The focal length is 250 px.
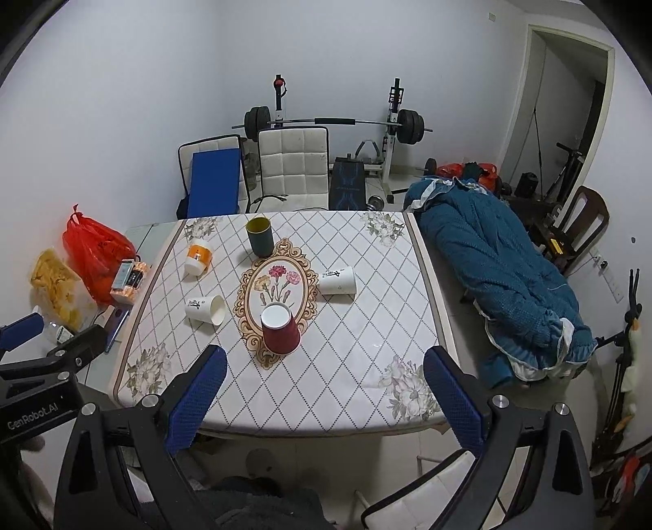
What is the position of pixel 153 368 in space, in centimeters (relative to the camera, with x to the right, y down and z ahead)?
(-43.5, 23.4, 50.6)

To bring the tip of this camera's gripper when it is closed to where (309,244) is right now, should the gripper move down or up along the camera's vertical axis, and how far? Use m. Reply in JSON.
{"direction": "up", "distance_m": 0.137}

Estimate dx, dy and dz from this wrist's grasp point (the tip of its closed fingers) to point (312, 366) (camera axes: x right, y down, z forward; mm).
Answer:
(-25, 163, 406)

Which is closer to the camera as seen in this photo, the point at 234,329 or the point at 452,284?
the point at 234,329

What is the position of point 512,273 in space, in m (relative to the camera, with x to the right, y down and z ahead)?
(1.042, -0.017, 1.101)

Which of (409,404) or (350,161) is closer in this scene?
(409,404)

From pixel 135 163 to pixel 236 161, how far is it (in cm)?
57.2

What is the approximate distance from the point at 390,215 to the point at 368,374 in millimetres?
588

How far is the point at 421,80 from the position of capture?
65.99 inches

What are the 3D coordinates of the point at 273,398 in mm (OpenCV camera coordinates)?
(-107, 260, 486)

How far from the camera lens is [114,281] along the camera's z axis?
1.945ft

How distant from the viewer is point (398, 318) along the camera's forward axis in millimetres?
612

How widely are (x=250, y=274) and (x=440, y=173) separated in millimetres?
2282

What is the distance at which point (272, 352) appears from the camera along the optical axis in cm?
55.5

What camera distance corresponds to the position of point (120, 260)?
0.646 metres

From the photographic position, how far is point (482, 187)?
1.860m

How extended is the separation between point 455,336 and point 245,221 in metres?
1.313

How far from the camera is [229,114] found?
6.151 feet

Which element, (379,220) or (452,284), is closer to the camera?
(379,220)

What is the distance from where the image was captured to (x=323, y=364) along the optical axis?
53.8 cm

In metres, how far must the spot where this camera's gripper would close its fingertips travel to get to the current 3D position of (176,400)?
0.079

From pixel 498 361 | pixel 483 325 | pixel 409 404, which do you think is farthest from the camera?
pixel 483 325

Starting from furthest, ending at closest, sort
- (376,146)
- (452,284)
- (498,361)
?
(376,146) > (452,284) > (498,361)

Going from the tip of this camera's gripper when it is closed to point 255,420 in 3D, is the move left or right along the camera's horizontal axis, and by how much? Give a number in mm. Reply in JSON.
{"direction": "left", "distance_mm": 143}

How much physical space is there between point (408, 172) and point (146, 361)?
2.840 m

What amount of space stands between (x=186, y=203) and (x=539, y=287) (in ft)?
7.117

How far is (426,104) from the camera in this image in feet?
6.175
